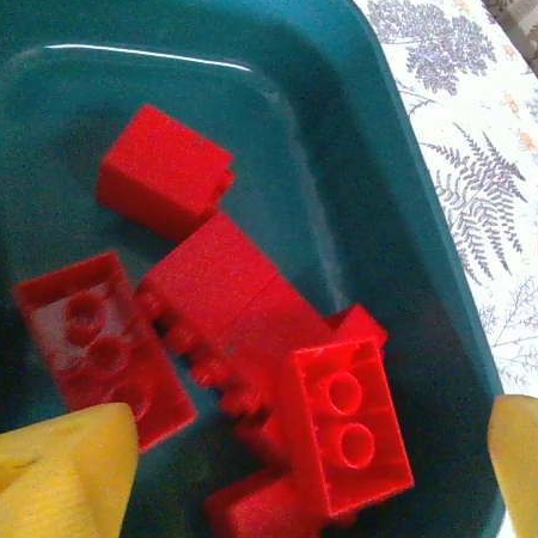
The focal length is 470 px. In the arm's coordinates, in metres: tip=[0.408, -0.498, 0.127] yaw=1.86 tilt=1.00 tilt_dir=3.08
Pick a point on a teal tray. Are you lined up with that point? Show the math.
Teal tray: pixel (41, 57)
Spot straight below the gripper: (190, 452)
Gap right in the image ≈ -0.082 m
Gap up in the image ≈ 0.150 m
Image right, in the arm's axes = (cos(yaw), sin(yaw)) = (cos(1.86), sin(1.86)) = (-0.285, 0.958)
Image up, in the arm's axes = (-sin(yaw), cos(yaw)) = (-0.958, -0.285)
Move = gap right × image right + gap up × image up = -0.082 × (-0.285, 0.958) + 0.150 × (-0.958, -0.285) = (-0.120, -0.121) m
Goal = tip + move = (0.408, -0.498) + (-0.120, -0.121) = (0.288, -0.619) m
Distance to move = √((-0.120)² + (-0.121)²) = 0.170 m
Lined up (within 0.02 m)? 0.170 ≥ 0.02, so no
